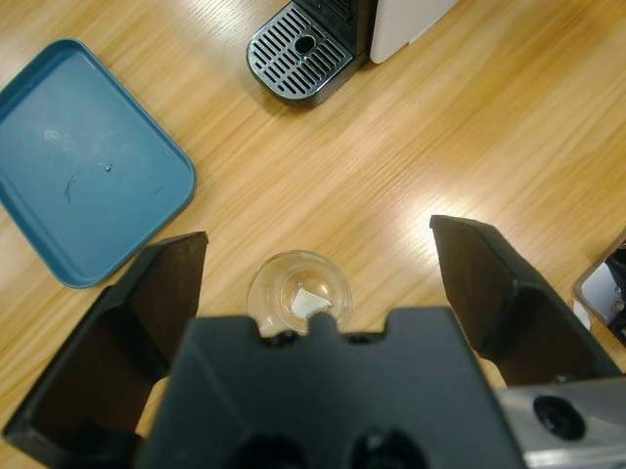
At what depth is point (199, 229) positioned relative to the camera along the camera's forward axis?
27.8 centimetres

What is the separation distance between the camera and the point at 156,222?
27.9 cm

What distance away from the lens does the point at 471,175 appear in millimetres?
270

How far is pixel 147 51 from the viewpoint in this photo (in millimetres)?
294

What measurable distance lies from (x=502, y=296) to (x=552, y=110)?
0.300m

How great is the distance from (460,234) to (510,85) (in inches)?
10.74

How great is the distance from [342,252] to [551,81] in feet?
0.852

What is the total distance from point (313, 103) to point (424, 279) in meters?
0.193

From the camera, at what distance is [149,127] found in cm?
28.7

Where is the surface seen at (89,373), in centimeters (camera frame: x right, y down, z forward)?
(-5.2, 2.7, 6.5)

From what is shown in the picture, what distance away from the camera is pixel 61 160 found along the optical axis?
28.9 cm

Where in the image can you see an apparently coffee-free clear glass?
[298, 294]

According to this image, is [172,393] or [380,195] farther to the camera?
[380,195]

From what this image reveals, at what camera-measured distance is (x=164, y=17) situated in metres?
0.296

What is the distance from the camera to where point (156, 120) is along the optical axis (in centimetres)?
28.8

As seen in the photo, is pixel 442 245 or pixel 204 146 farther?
pixel 204 146

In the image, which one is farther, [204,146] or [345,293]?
[204,146]

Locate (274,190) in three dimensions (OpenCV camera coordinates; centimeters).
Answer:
(-4.3, -6.1, 27.7)
